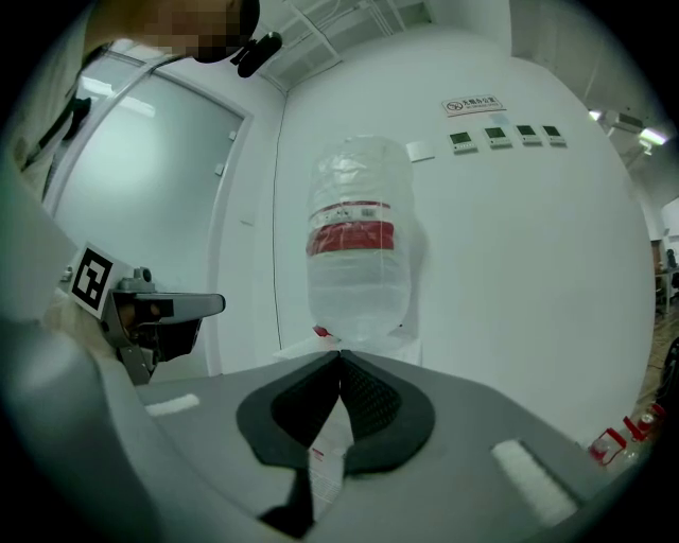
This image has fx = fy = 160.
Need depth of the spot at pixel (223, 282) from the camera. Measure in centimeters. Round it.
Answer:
The spot at pixel (223, 282) sits about 79 cm away.
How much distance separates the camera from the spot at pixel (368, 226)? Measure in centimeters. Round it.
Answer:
Somewhere near 30 cm.
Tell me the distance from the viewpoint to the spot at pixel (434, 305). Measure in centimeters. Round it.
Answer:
42 cm or so.
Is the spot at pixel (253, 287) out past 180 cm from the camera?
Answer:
no
